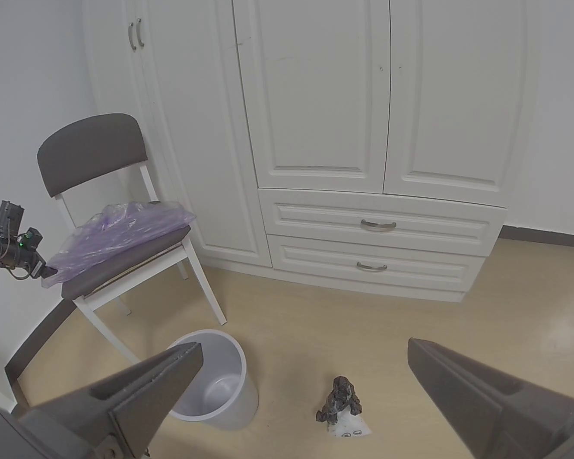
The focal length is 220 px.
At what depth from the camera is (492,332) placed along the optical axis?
0.59m

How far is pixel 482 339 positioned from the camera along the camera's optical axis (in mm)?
587

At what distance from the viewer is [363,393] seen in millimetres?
544

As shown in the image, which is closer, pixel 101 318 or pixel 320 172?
pixel 320 172

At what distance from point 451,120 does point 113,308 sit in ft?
4.93

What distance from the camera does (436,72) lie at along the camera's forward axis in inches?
15.59

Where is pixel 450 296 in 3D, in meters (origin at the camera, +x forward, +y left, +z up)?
(0.726, -0.640, -0.262)

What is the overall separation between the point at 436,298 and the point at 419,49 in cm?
84.3

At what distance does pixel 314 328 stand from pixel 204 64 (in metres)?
0.94

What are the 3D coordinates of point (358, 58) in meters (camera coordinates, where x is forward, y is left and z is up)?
(0.445, -0.166, 0.412)

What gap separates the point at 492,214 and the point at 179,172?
1094 mm

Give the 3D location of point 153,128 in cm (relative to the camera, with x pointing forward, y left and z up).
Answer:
(74.5, 51.1, 38.5)

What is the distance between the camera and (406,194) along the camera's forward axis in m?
0.59

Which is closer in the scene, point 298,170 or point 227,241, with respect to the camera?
point 298,170

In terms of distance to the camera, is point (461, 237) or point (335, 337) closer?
point (461, 237)

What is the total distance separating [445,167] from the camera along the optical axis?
0.51 meters

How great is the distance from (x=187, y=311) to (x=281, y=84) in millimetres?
909

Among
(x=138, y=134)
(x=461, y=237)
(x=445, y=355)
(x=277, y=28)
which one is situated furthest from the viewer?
(x=138, y=134)

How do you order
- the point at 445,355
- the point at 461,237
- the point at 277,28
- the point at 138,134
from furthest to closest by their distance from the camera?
1. the point at 138,134
2. the point at 461,237
3. the point at 277,28
4. the point at 445,355

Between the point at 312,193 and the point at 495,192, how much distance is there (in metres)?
0.55

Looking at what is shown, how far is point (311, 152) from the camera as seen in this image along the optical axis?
0.62m

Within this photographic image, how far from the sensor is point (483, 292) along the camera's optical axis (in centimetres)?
74.7

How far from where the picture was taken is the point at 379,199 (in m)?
0.62
